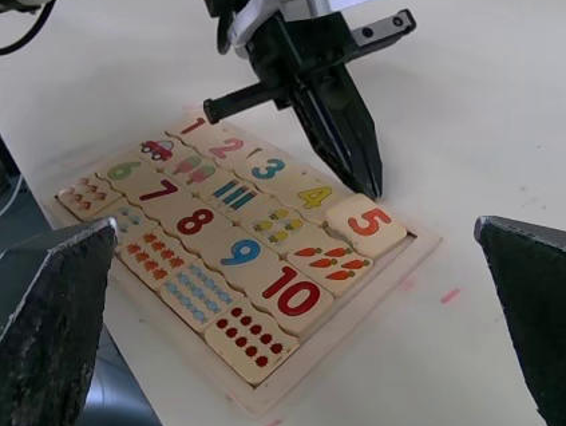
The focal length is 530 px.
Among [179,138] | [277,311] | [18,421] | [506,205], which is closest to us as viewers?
[18,421]

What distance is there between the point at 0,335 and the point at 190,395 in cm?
16.9

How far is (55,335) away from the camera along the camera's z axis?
0.07 metres

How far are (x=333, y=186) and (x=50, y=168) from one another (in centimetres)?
19.2

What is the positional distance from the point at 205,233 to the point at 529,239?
0.21 meters

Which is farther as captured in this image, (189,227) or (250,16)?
(189,227)

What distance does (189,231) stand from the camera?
0.922ft

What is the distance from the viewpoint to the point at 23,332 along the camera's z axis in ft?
0.21

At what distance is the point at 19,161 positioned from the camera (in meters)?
0.35

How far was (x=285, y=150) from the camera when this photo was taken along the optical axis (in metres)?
0.33

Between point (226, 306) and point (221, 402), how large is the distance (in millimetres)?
46

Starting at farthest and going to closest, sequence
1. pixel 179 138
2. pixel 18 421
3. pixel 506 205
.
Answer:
pixel 179 138, pixel 506 205, pixel 18 421

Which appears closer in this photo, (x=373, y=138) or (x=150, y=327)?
(x=150, y=327)

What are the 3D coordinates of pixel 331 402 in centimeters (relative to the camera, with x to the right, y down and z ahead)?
(1.9, 7.5, 21.0)

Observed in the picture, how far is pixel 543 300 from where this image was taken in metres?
0.08

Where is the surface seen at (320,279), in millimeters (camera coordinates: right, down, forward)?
(17, 31, 251)

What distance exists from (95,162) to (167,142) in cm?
5.0

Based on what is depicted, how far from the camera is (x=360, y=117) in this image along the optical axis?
0.28 m

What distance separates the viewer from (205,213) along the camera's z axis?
28.9 cm

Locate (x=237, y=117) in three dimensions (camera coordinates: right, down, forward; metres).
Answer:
(-0.032, -0.067, 0.361)

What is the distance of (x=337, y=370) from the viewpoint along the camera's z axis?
0.22 meters

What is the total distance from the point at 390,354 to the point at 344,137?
0.11m

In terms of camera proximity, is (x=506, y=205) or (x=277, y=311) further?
(x=506, y=205)
